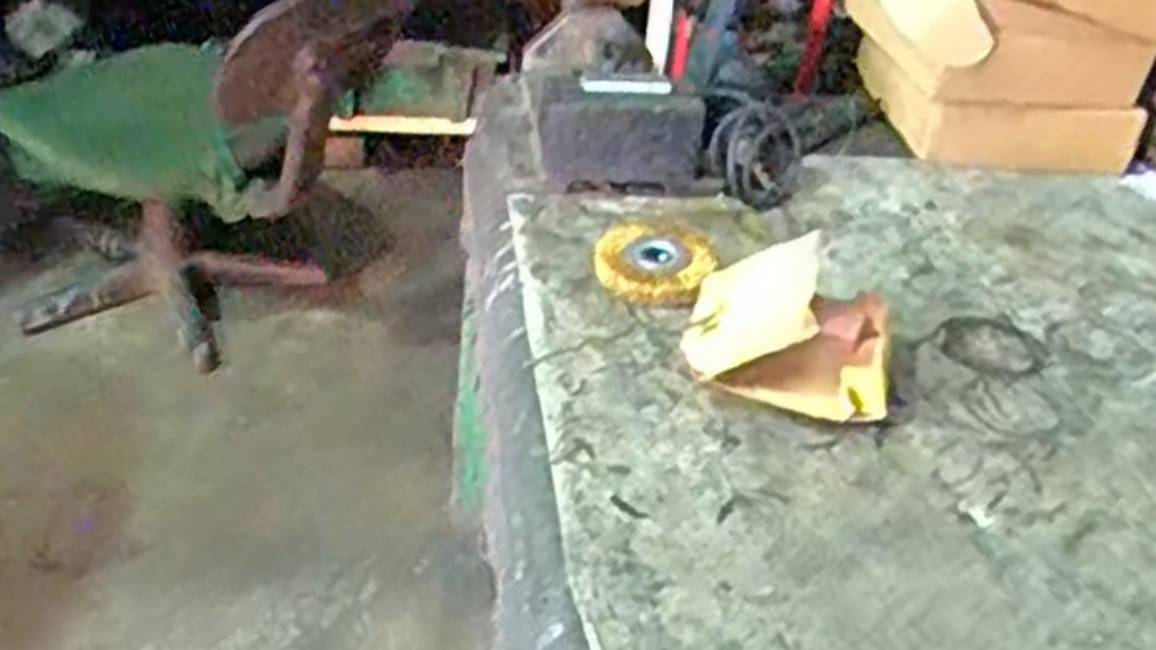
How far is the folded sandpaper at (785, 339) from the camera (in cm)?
86.1
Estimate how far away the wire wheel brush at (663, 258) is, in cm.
97.6
